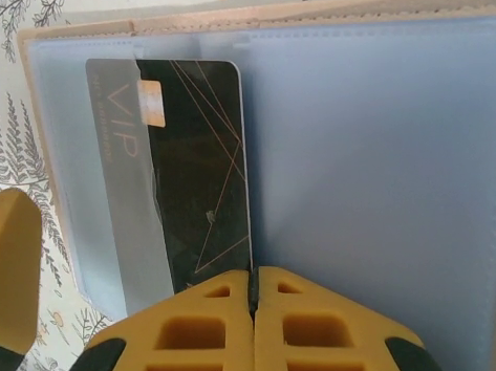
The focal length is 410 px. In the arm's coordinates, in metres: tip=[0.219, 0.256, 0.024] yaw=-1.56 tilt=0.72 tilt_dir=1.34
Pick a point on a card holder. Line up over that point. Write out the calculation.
Card holder: at (388, 153)
Going straight down, the gripper lands at: (276, 274)
Error right in the picture ≈ 0.024 m
Error up in the picture ≈ 0.037 m
Picture right, in the arm's axes = (cos(yaw), sin(yaw)) = (cos(-1.56), sin(-1.56)) = (0.011, -1.000)
Picture up, in the arm's axes = (-sin(yaw), cos(yaw)) = (1.000, 0.011)
Move = error right × picture right + error up × picture up = 0.024 × (0.011, -1.000) + 0.037 × (1.000, 0.011) = (0.037, -0.024) m
New position = tip + move = (0.219, 0.256) + (0.037, -0.024) = (0.256, 0.232) m
Length of the move = √(0.037² + (-0.024)²) = 0.044 m
Lined up to begin with (within 0.02 m)? 0.044 ≥ 0.02, so no
